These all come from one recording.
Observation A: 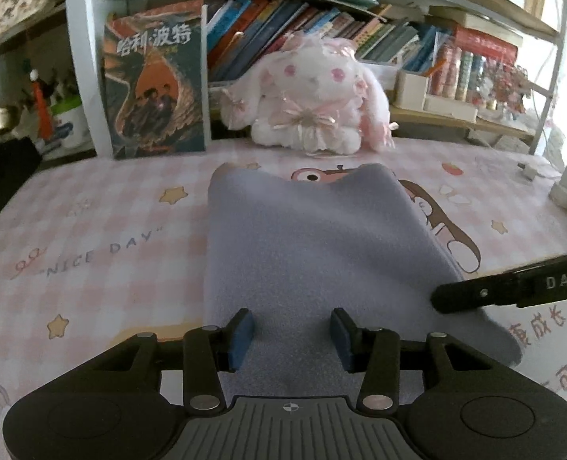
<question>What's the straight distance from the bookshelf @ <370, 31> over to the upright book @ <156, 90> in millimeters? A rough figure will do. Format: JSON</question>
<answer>{"value_mm": 380}</answer>
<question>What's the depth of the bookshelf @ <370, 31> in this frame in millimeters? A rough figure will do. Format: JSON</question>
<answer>{"value_mm": 433}</answer>
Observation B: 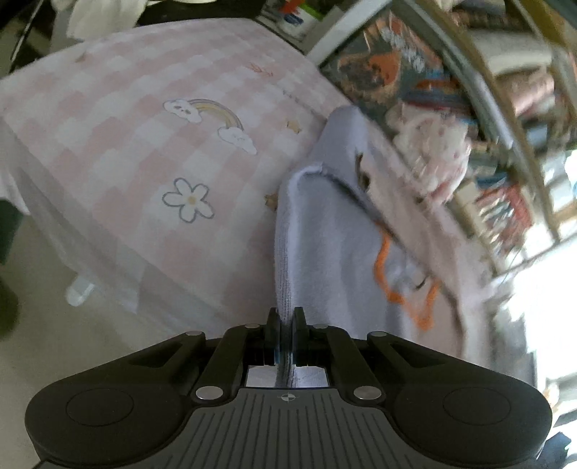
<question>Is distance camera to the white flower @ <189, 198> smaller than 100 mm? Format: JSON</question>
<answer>{"value": false}</answer>
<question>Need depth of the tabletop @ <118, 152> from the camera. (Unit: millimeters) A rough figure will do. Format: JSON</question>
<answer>{"value_mm": 164}</answer>
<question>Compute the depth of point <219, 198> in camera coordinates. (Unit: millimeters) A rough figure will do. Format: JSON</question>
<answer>{"value_mm": 207}</answer>
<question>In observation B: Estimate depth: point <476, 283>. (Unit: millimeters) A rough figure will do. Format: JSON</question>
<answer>{"value_mm": 603}</answer>
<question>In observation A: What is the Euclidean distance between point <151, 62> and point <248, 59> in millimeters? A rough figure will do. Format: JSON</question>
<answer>{"value_mm": 175}</answer>
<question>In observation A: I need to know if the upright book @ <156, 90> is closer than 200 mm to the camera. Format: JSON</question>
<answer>{"value": false}</answer>
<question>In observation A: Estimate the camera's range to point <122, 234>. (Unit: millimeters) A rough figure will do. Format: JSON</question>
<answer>{"value_mm": 280}</answer>
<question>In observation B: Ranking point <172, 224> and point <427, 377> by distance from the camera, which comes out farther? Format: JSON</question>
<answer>{"value": "point <172, 224>"}</answer>
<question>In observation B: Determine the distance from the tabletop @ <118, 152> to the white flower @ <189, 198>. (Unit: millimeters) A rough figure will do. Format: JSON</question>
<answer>{"value_mm": 69}</answer>
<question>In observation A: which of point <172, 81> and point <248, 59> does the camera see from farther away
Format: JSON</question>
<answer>{"value": "point <248, 59>"}</answer>
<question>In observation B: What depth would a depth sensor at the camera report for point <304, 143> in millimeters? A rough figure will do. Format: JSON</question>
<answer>{"value_mm": 319}</answer>
